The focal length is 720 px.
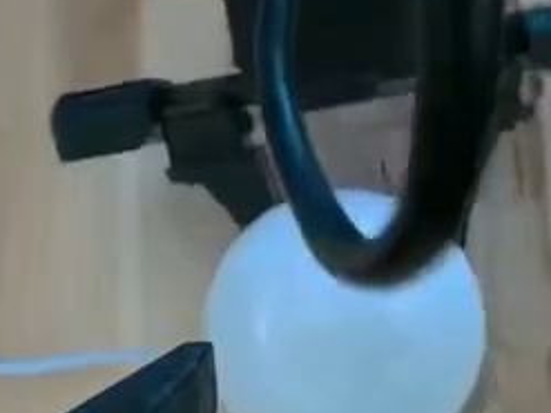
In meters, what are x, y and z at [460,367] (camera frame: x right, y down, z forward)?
(0.038, 0.033, 0.145)

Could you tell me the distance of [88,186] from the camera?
0.321 m

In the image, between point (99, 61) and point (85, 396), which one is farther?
point (99, 61)

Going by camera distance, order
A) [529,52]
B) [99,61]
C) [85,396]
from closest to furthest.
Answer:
[529,52]
[85,396]
[99,61]

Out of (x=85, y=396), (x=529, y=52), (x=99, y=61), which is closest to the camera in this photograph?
(x=529, y=52)

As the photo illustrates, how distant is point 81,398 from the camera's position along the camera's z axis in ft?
0.964

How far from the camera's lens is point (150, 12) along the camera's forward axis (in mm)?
340

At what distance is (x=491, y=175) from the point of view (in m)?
0.293

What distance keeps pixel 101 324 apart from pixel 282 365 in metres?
0.177

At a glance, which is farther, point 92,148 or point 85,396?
point 85,396

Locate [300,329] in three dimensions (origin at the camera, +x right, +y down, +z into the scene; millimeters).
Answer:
(5, 24, 141)

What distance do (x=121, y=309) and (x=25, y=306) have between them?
4.2 cm

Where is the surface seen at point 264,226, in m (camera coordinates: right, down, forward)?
(-0.002, 0.004, 0.151)

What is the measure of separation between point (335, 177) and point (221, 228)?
0.172ft

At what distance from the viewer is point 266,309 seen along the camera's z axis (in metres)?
0.144

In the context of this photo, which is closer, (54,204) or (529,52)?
(529,52)

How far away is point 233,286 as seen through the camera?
148 millimetres

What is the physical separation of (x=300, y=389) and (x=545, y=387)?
0.163 metres

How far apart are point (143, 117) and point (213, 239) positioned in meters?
0.086

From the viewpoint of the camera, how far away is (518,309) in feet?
0.910

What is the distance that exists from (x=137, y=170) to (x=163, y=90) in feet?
0.285

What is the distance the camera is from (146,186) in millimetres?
316

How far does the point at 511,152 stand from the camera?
29.5 centimetres
